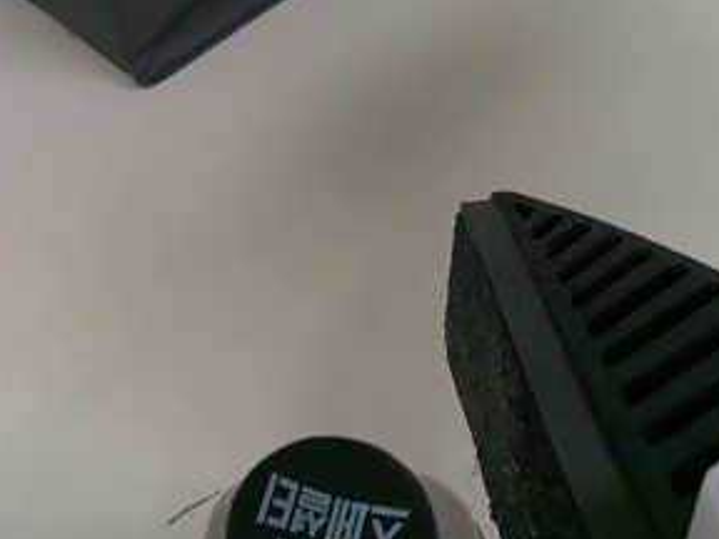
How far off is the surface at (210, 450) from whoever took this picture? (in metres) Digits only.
0.369
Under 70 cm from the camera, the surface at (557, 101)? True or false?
True
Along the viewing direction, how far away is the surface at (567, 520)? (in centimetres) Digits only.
8.4
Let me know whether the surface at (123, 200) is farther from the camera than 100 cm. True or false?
False
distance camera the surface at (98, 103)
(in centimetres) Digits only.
47.0
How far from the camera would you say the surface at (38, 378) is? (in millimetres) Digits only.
386
